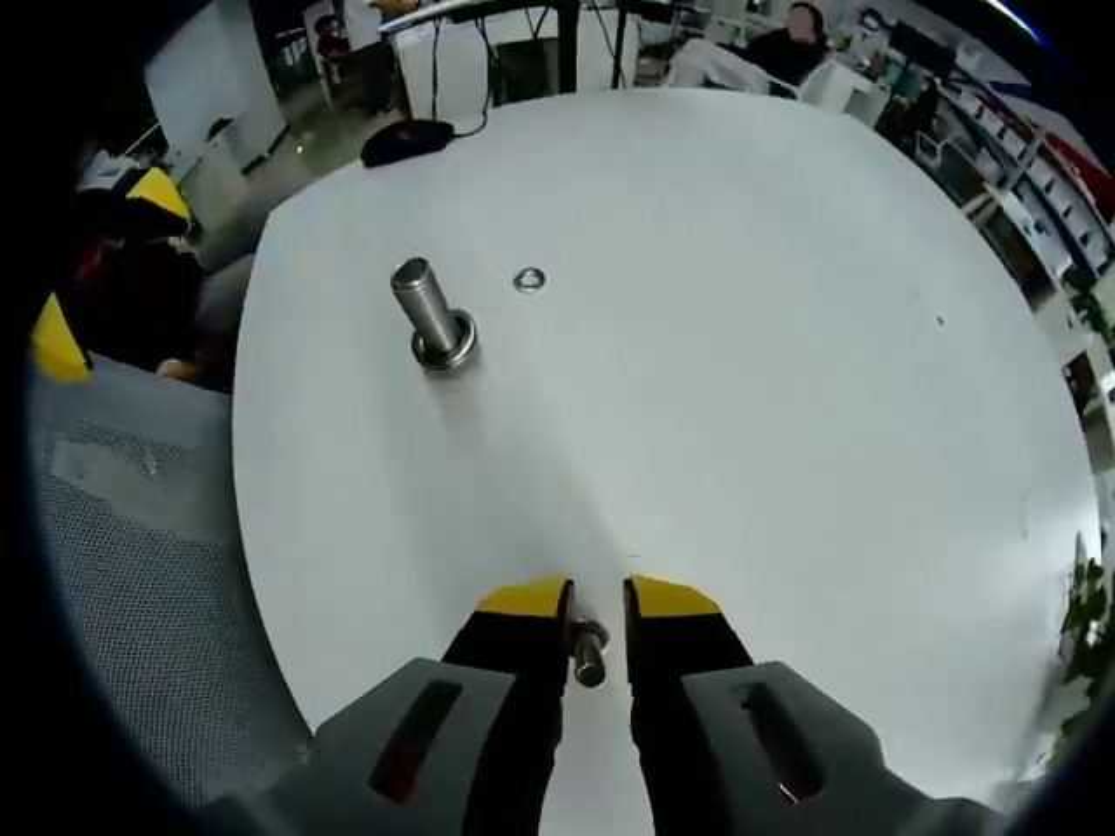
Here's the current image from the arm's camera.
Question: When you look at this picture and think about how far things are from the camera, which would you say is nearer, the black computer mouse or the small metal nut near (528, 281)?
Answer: the small metal nut

